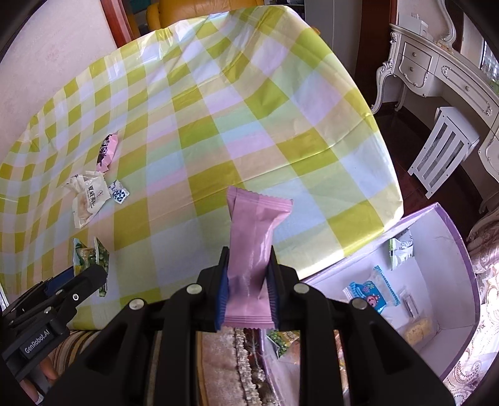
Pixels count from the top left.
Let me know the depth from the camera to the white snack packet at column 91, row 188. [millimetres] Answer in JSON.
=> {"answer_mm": 211}
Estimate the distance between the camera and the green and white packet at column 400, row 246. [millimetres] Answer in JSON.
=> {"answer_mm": 237}
